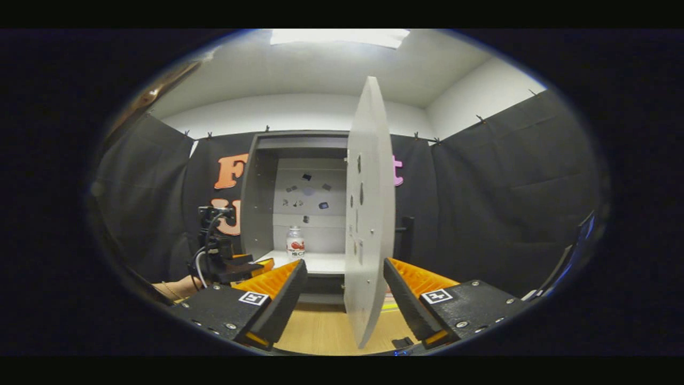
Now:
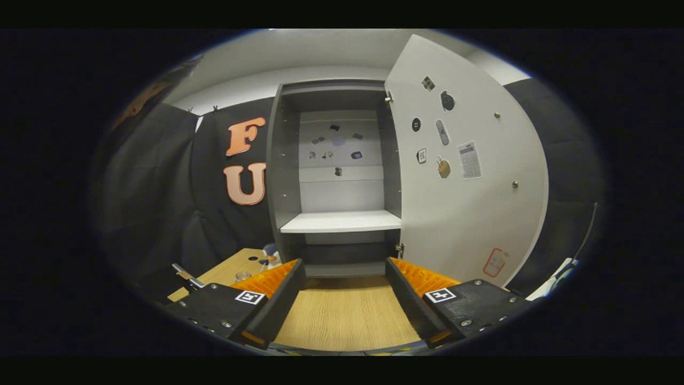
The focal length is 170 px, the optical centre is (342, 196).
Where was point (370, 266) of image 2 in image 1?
[323, 302]
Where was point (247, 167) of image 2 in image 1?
[232, 202]
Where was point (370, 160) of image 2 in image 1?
[335, 210]
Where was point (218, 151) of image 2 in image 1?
[208, 181]
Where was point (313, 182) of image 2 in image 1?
[284, 226]
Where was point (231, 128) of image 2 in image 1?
[221, 161]
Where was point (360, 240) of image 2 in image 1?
[323, 278]
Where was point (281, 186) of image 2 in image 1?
[253, 232]
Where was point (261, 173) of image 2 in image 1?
[243, 209]
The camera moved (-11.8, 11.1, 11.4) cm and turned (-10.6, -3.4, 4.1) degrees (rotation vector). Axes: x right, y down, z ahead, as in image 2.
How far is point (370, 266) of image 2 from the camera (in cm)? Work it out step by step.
Same point in image 1: (323, 302)
Lens distortion: too large to triangulate
Estimated depth ≈ 61.0 cm
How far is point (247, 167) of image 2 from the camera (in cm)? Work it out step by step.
Same point in image 1: (232, 202)
Lens distortion: too large to triangulate
Estimated depth ≈ 93.1 cm
